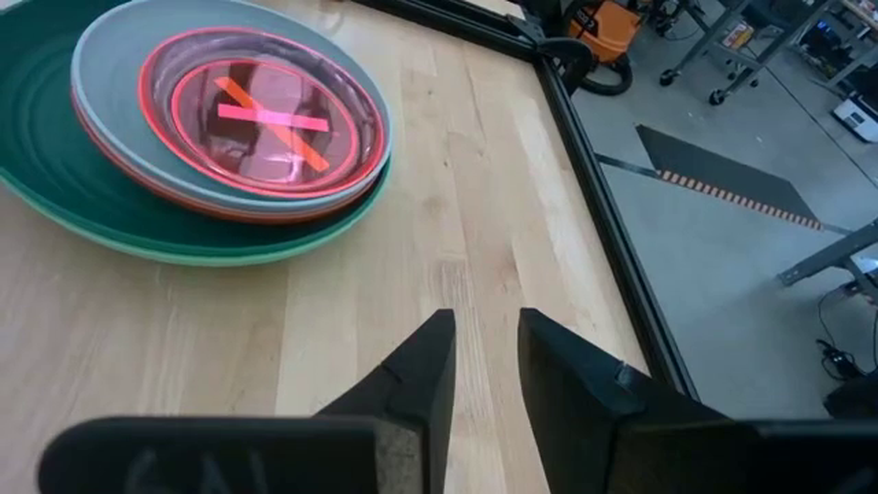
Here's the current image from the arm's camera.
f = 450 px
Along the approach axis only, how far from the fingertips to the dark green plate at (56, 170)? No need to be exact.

About 0.15 m.

